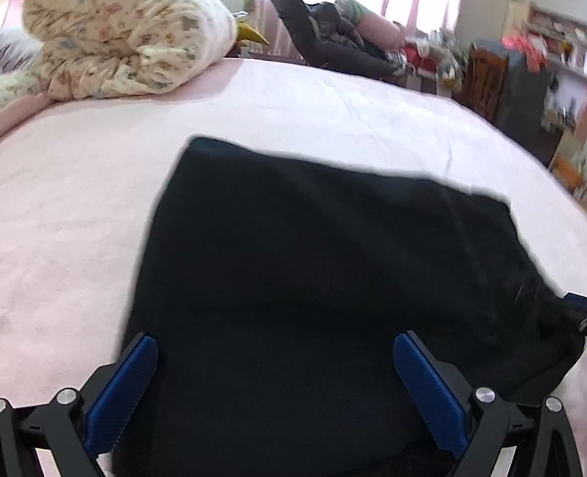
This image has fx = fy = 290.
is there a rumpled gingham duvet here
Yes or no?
No
Where in the image can you see a pink bedsheet? (Use 'N/A' if it's out of view.)
(44, 240)
What's the camera's distance to the rolled floral duvet @ (128, 30)? (Use 'N/A' if it's out of view.)
Around 38.5 cm
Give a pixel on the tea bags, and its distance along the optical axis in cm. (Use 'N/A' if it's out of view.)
N/A
